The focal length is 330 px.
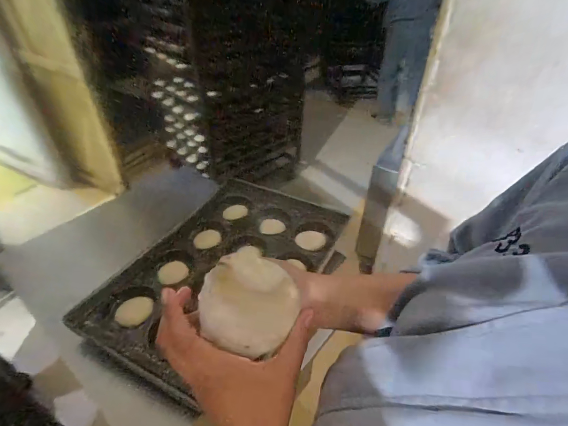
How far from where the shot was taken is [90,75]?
5.677ft

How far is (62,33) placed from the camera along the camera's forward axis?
5.190 ft

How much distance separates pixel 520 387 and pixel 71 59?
210.0 cm

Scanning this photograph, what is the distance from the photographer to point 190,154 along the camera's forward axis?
6.781ft

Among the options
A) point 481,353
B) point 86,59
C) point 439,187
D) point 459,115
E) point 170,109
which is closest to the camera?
point 481,353

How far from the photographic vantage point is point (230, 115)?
1.87 meters

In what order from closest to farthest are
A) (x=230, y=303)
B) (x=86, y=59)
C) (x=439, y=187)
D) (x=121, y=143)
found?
(x=230, y=303), (x=439, y=187), (x=86, y=59), (x=121, y=143)

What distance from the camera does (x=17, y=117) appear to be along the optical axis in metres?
2.22

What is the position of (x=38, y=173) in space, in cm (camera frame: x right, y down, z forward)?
(-170.0, -27.1, 236.2)

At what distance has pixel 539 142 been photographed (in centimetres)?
77.7

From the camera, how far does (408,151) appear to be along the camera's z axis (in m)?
0.91

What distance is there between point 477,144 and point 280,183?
1555 mm

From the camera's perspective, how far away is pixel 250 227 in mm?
868

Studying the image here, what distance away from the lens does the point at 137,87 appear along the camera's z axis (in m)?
1.82

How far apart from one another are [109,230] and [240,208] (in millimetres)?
415

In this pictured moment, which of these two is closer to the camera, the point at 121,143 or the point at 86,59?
the point at 86,59

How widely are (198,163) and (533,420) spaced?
6.594 ft

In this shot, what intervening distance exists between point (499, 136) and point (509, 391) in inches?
31.88

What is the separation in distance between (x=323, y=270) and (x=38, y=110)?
2.03 m

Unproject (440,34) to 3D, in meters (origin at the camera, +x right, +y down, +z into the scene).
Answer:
(0.336, -0.381, 0.698)

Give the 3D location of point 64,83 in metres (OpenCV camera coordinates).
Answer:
(-1.158, -0.684, 1.794)

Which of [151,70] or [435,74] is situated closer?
[435,74]

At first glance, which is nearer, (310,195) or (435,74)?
(435,74)
